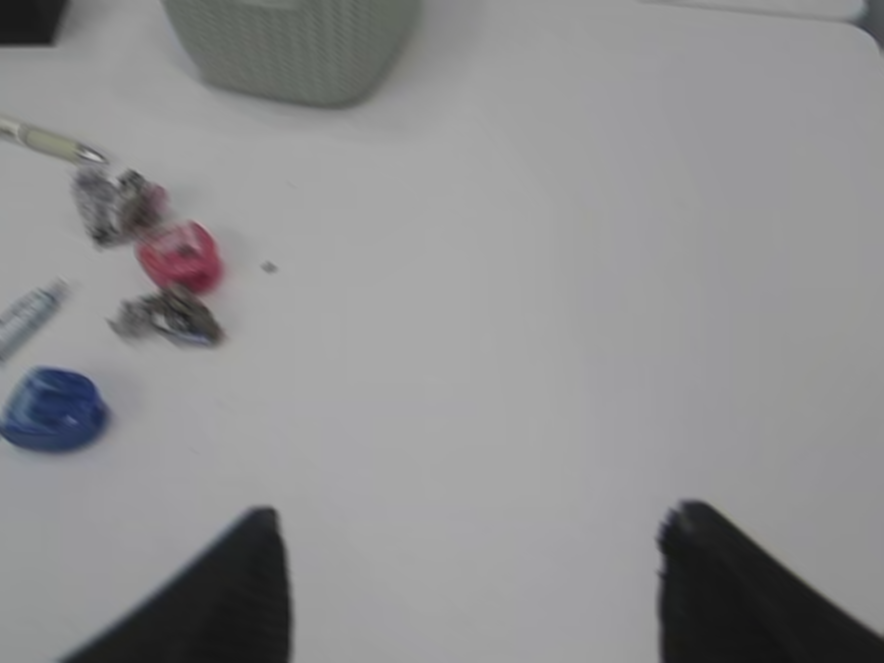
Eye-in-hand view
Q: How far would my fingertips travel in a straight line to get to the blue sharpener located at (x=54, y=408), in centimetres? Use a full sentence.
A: Right now, the blue sharpener located at (x=54, y=408) is 31.0 cm from the gripper tips.
